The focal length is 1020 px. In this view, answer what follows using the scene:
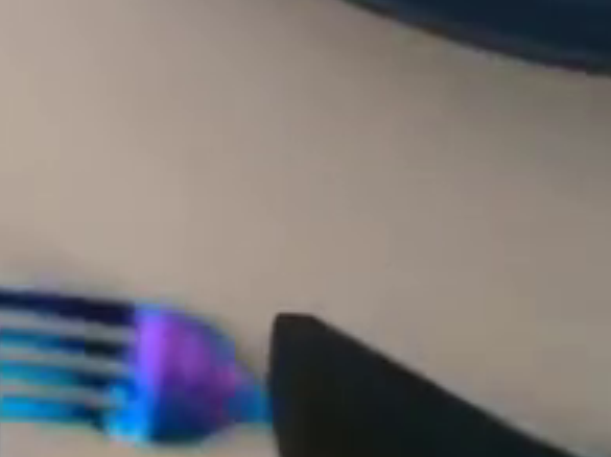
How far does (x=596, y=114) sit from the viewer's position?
6.94 inches

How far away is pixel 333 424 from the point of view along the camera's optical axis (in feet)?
0.298

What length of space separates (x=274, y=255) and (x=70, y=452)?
5.5cm

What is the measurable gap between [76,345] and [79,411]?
0.012 m

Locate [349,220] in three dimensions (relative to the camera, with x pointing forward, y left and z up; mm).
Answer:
(182, -7, 1)

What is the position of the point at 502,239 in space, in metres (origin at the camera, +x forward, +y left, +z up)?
(0.179, -0.031, -0.002)

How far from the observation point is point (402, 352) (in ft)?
0.597

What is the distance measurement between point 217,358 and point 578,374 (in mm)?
58

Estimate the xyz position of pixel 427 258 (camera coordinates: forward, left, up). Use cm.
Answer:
(18.1, -1.9, -0.5)

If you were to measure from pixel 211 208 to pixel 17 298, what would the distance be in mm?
41

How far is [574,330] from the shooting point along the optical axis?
178 millimetres

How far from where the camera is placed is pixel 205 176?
18.4cm

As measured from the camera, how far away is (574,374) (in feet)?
0.586

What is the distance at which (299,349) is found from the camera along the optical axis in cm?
10.0

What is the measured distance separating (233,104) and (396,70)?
28mm

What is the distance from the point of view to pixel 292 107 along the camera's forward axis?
18.2 centimetres

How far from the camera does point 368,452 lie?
3.35 inches
